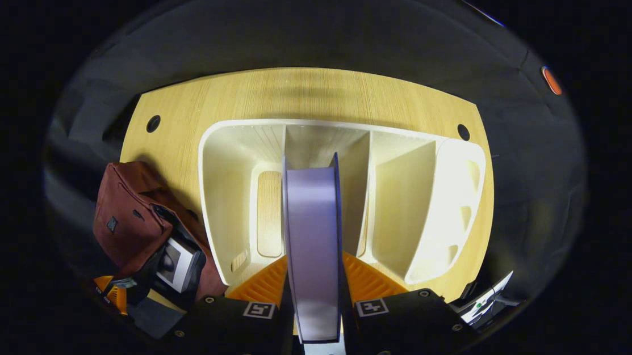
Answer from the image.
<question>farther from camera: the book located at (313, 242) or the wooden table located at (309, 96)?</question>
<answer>the wooden table</answer>
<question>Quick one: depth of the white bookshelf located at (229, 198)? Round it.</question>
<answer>23 centimeters</answer>
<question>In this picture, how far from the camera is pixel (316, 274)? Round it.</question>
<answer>11 centimeters</answer>
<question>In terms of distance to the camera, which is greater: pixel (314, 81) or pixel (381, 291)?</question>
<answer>pixel (314, 81)</answer>
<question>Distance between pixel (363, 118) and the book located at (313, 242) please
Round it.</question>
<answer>32 centimeters</answer>
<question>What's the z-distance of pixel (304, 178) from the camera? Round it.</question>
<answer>13 centimeters</answer>
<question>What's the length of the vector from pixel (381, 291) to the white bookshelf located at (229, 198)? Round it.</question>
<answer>22 centimeters</answer>
